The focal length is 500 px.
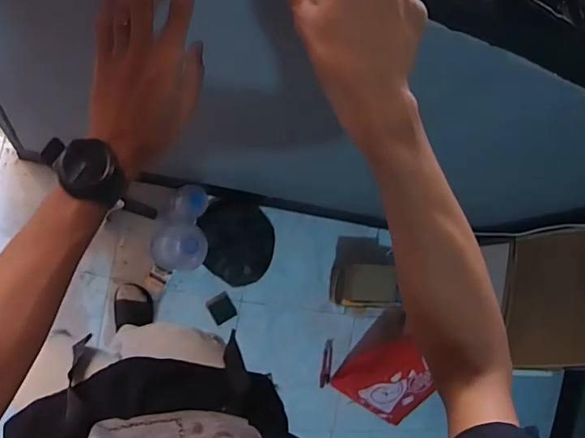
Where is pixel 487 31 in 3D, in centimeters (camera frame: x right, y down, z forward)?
(21.7, -18.6, 47.7)

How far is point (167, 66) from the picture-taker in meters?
0.379

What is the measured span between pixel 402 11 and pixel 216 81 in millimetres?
400

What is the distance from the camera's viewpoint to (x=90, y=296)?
1.301 meters

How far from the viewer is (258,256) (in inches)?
56.38

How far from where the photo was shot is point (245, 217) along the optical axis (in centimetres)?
144.1

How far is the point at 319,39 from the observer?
1.066 feet

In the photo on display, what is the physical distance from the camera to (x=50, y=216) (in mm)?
344

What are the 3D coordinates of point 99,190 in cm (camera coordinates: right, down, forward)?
(-14.8, -2.1, 36.5)

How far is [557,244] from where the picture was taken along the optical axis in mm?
1225

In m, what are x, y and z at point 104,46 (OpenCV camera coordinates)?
(-0.150, -0.142, 0.371)

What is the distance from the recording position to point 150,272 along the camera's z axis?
1.372 m

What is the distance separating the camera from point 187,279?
1412mm
